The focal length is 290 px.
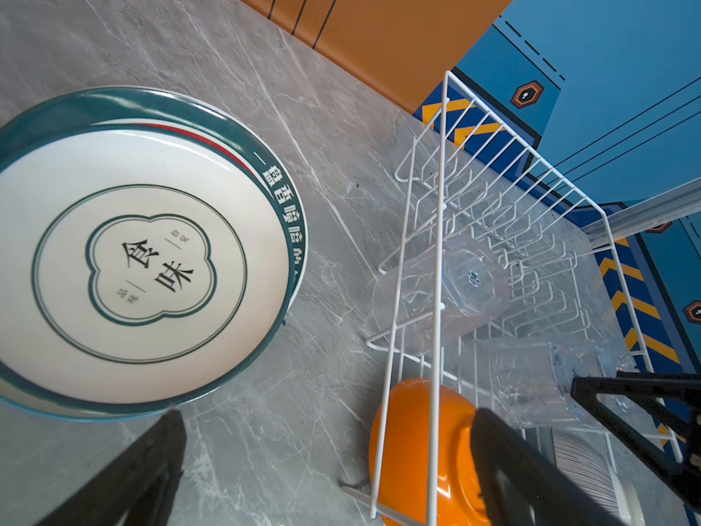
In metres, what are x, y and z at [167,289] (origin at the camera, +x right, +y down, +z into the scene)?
(-0.121, 0.016, 0.185)

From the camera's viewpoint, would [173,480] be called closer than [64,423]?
Yes

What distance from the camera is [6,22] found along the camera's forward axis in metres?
0.211

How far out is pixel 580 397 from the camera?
23.1 cm

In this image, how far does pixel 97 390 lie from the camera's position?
0.475 feet

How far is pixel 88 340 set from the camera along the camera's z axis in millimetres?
153

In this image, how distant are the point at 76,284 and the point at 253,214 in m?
0.119

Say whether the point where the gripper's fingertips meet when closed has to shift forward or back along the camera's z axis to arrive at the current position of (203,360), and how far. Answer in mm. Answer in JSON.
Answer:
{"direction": "forward", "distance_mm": 85}

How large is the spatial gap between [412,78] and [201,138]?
0.396 metres

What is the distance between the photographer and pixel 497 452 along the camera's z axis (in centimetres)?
8.8

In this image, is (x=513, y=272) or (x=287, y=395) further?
(x=513, y=272)

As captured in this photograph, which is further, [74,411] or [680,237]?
[680,237]

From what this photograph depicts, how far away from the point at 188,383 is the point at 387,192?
1.019 feet

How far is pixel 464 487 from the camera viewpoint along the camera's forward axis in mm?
202

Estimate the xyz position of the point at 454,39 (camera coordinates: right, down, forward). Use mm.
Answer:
(151, -308, 440)

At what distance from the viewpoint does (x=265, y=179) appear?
251 millimetres

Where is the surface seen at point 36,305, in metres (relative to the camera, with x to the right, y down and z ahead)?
(-0.168, 0.021, 0.146)

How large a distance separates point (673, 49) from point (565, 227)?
0.325 m

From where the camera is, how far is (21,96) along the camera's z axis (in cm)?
20.1

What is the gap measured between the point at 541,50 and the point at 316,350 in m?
0.520

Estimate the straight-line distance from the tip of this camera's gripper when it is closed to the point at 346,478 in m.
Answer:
0.184

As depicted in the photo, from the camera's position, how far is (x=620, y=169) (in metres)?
0.642

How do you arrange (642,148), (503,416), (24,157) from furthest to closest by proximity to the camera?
(642,148) > (503,416) > (24,157)

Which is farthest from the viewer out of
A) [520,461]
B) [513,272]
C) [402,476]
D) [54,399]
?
[513,272]

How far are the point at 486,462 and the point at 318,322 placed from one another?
195 millimetres

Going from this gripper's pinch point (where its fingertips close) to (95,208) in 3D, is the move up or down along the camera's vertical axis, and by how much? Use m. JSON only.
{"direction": "up", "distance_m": 0.082}

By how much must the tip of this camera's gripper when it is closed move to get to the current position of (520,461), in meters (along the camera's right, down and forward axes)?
(0.050, -0.003, -0.016)
